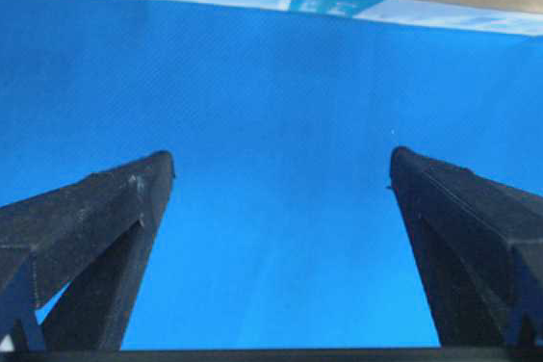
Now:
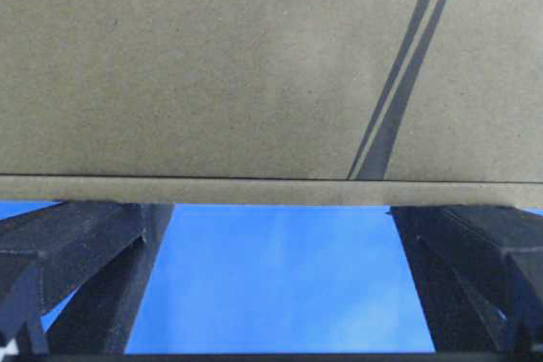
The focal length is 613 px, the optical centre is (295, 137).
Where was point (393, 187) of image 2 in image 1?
moved
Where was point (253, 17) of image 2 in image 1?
out of view
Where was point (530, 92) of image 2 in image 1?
out of view
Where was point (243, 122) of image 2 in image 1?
out of view
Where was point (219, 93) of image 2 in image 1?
out of view
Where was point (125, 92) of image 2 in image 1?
out of view
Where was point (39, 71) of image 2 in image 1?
out of view
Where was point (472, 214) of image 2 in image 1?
on the gripper
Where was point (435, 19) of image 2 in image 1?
out of view
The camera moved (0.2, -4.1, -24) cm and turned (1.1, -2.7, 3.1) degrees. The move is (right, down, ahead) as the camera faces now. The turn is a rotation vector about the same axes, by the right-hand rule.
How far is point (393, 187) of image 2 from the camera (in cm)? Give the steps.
Match in image 1: it moved, so can't triangulate
Depth by eye ~ 11.4 cm
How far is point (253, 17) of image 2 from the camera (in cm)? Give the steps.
Match in image 1: out of view, so can't triangulate
Depth by eye ~ 10.6 cm
